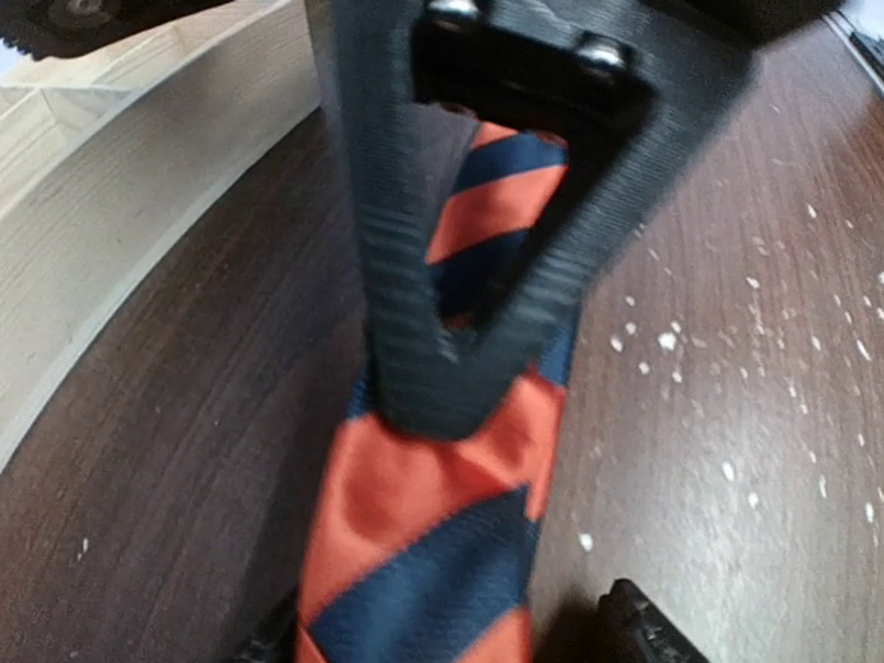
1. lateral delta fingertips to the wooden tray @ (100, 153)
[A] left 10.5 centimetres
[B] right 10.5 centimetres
[A]
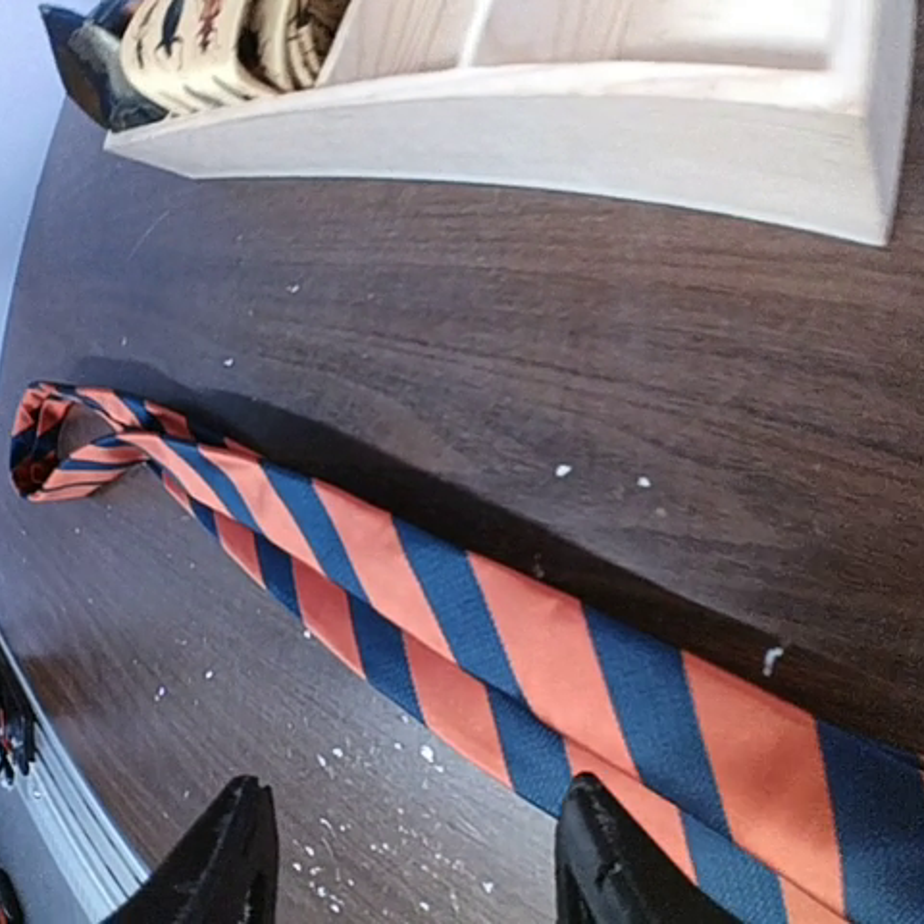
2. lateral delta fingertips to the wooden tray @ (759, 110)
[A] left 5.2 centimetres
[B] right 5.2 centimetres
[B]
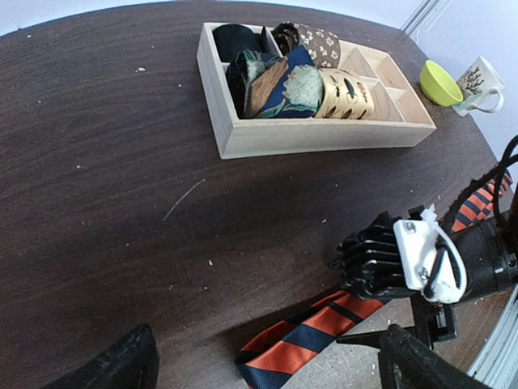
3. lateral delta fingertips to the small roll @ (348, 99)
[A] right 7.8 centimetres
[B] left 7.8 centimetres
[A]
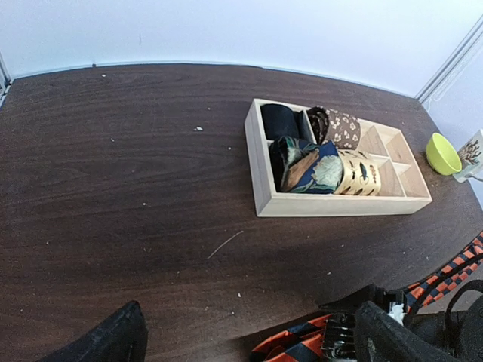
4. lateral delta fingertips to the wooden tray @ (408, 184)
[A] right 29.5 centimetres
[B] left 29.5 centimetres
[A]
